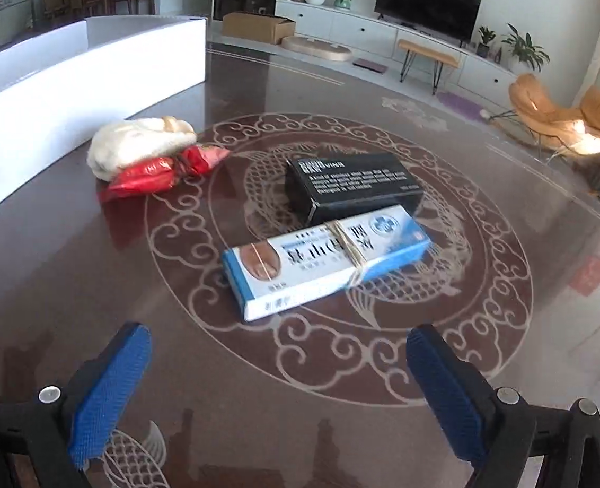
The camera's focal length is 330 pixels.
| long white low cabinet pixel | <354, 24> |
